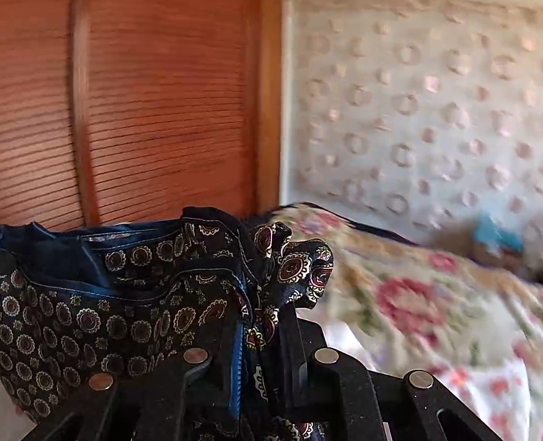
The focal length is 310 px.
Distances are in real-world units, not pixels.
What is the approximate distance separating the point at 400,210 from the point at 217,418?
1.93 meters

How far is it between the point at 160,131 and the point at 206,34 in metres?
0.38

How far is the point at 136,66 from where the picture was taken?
2.464 ft

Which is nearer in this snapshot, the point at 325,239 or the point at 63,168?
the point at 63,168

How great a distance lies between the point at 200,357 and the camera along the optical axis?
0.250 feet

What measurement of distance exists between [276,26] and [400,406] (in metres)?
2.17

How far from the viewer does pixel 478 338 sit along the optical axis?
662 mm

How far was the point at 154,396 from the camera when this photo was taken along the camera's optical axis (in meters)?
0.06

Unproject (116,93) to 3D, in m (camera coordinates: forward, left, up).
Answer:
(0.734, 0.434, 0.360)

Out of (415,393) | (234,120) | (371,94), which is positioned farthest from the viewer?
(371,94)

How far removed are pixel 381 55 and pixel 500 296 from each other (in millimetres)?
1463

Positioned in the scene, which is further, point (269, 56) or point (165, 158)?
point (269, 56)

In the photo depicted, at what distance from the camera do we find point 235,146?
3.846 feet

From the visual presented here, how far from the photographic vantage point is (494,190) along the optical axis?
1396mm

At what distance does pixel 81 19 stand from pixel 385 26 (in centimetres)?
162.7

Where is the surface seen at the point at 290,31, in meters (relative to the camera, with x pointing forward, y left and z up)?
(1.871, -0.141, 1.332)

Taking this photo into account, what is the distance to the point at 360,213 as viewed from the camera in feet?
6.54

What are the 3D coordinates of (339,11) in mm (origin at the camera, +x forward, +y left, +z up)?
(1610, -449, 1342)

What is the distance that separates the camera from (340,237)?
121.3 cm

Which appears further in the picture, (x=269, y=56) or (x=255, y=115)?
(x=269, y=56)

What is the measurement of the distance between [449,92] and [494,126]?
1.060ft

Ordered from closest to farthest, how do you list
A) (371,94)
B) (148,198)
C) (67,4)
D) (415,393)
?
(415,393)
(67,4)
(148,198)
(371,94)

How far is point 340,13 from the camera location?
1.61 m
